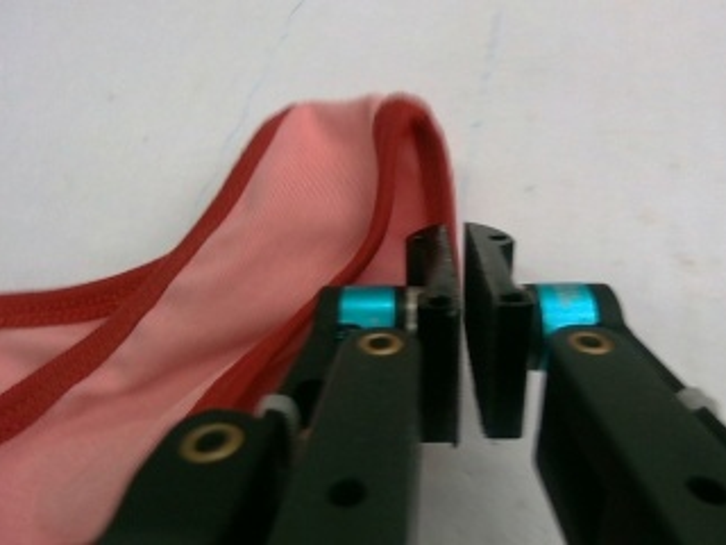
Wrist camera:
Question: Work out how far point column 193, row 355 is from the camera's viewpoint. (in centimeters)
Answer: 10.6 centimeters

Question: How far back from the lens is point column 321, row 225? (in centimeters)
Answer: 12.1 centimeters

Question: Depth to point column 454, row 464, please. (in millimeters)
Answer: 106 millimeters

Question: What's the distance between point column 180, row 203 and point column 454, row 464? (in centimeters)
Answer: 10.1 centimeters

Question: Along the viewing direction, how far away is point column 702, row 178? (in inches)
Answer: 5.4 inches

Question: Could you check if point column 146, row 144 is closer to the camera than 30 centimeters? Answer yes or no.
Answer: yes

